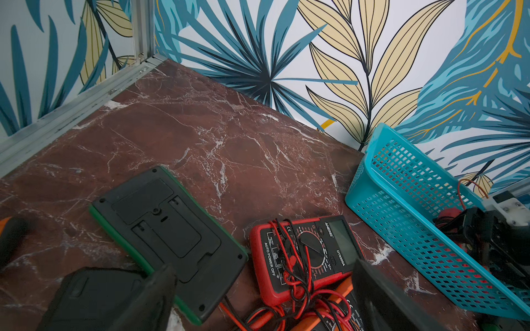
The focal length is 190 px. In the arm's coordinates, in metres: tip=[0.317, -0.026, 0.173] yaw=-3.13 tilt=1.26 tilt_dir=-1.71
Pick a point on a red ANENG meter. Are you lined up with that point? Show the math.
Red ANENG meter: pixel (316, 249)
Going straight down, the gripper lands at: (209, 307)
Error right in the picture: about 0.139 m
Error up in the picture: about 0.071 m
Picture right, in the arm's axes = (cos(yaw), sin(yaw)) = (cos(-3.13), sin(-3.13)) = (-1.000, -0.012)
Picture up, in the arm's axes = (-sin(yaw), cos(yaw)) = (0.012, -1.000)
Move = error right * picture right + error up * picture up = 0.139 * (-1.000, -0.012) + 0.071 * (0.012, -1.000) = (-0.138, -0.073) m
Target = tip + move = (0.317, -0.026) + (-0.138, -0.073) = (0.179, -0.099) m
Distance to move = sqrt((-0.138)^2 + (-0.073)^2) = 0.156 m
Lined up (within 0.02 m)? 0.156 >= 0.02, so no
